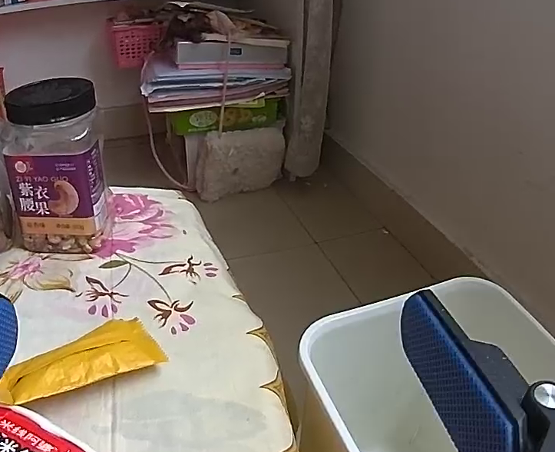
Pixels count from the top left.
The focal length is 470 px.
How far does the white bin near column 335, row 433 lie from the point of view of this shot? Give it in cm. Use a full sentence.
Along the camera's viewing axis, the white bin near column 335, row 433 is 31.2 cm out.
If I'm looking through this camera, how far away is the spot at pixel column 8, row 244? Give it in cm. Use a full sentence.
In this image, the depth of the spot at pixel column 8, row 244 is roughly 45.9 cm.
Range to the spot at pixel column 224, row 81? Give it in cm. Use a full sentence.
From the lens, the spot at pixel column 224, row 81 is about 96.4 cm away.
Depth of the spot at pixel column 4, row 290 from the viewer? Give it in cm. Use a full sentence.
The spot at pixel column 4, row 290 appears at a camera distance of 40.2 cm.
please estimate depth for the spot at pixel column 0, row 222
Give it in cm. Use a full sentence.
From the viewpoint of this photo, the spot at pixel column 0, row 222 is 44.2 cm away.
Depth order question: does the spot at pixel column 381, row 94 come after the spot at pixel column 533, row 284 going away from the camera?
yes
